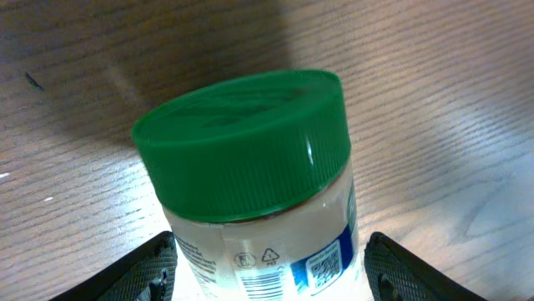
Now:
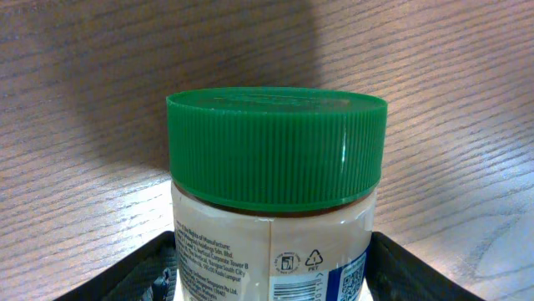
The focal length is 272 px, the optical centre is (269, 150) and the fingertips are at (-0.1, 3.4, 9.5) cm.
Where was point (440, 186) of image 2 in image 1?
[446, 157]
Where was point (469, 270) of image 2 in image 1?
[463, 230]
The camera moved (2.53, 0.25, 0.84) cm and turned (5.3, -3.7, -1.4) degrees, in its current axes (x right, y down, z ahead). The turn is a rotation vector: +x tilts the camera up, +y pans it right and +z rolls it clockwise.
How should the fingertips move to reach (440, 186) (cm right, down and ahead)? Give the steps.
Same point in image 1: (446, 157)
Lens distortion: small
With the camera's turn undone = (446, 157) rotated by (-5.3, 3.7, 1.4) degrees = (473, 188)
Parallax in x = 473 − 440 = 33 px
Pixels from centre = 473 − 269 = 204 px
Depth = (focal length × move right − pixels from centre × move ahead) ÷ parallax = (272 × 2.53 − 204 × 0.84) ÷ 33 = (688.16 − 171.36) ÷ 33 = 516.8 ÷ 33 = 15.7 cm
Right of the camera = (x − centre x) × depth ÷ focal length = (440 − 269) × 15.7 ÷ 272 = 9.9 cm
Down from the camera = (y − centre y) × depth ÷ focal length = (186 − 150) × 15.7 ÷ 272 = 2.1 cm
Offset = (right, down, depth) − fingertips = (9.9, 2.1, 15.7) − (-0.1, 3.4, 9.5) = (10.0, -1.3, 6.2) cm
Between the fingers? no
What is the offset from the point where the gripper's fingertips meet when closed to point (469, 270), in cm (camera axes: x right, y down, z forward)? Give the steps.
Same point in image 1: (463, 230)
Lens distortion: small
With the camera's turn undone = (463, 230) rotated by (-5.3, 3.7, 1.4) degrees = (496, 269)
Parallax in x = 496 − 469 = 27 px
Pixels from centre = 496 − 269 = 227 px
Depth = (focal length × move right − pixels from centre × move ahead) ÷ parallax = (272 × 2.53 − 227 × 0.84) ÷ 27 = (688.16 − 190.68) ÷ 27 = 497.48 ÷ 27 = 18.4 cm
Right of the camera ≈ 13.7 cm
Down from the camera ≈ 8.2 cm
Offset = (right, down, depth) − fingertips = (13.7, 8.2, 18.4) − (-0.1, 3.4, 9.5) = (13.8, 4.8, 8.9) cm
Between the fingers? no
